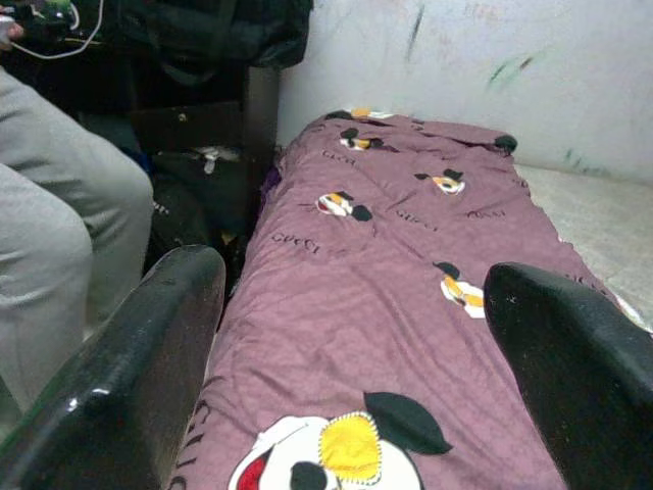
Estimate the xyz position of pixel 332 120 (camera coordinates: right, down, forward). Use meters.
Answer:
(0.016, -0.383, 1.295)

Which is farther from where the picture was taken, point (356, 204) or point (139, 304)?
point (356, 204)

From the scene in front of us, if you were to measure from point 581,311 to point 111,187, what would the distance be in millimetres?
872

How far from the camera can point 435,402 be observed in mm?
499

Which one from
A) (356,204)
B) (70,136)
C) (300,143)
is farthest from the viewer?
(300,143)

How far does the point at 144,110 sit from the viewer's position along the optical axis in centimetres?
105.0

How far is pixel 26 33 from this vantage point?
0.959 m

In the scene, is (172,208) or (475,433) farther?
(172,208)

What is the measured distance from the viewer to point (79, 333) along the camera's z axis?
0.686 meters

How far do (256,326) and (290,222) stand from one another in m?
0.297

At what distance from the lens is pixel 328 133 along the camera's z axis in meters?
1.241

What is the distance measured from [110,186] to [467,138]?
0.996m

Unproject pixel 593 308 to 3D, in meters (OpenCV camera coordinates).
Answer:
(0.045, 0.011, 0.070)

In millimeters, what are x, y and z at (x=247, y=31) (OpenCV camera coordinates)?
(-176, -473, 923)

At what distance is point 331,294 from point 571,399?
584 mm

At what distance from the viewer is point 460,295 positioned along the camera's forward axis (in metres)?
0.686

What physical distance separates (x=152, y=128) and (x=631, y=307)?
1.131 m

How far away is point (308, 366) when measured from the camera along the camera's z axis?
0.524 m

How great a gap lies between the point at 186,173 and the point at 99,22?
15.21 inches

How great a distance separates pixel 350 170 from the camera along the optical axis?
3.442ft

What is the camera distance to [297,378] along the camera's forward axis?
510 mm

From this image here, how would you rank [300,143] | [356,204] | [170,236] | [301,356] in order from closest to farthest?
[301,356] → [356,204] → [170,236] → [300,143]

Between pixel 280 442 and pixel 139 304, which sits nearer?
pixel 139 304
